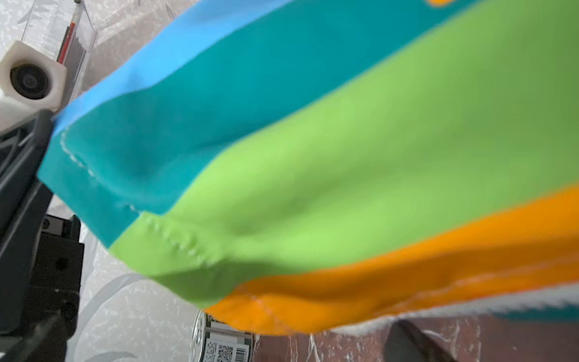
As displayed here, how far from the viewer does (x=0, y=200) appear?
0.270 feet

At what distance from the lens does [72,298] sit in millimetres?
138

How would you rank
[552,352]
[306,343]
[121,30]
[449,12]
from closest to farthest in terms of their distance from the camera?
[449,12] < [552,352] < [306,343] < [121,30]

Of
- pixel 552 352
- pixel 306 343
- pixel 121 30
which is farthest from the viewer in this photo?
pixel 121 30

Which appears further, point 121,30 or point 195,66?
point 121,30

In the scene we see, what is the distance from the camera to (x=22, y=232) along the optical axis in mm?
90

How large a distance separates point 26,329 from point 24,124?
80 mm

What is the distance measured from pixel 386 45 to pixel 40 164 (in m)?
0.094

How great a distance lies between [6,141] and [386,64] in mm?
114

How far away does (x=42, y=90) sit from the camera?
0.156 meters

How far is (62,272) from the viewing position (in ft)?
0.461

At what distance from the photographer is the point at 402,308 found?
8.7cm

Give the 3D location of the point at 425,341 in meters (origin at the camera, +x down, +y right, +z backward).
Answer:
(0.036, 0.031, -0.092)

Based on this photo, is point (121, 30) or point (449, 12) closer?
point (449, 12)

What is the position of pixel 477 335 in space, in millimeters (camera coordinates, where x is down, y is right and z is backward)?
(64, 82, -176)

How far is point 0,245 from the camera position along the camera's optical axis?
0.089m

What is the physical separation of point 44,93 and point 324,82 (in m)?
0.175

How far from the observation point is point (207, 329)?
0.395 metres

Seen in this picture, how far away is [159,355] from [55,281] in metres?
0.495

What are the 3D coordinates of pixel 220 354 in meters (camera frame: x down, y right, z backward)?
(0.190, -0.085, -0.392)

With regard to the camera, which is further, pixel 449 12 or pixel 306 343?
pixel 306 343

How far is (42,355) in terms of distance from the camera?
0.075 m
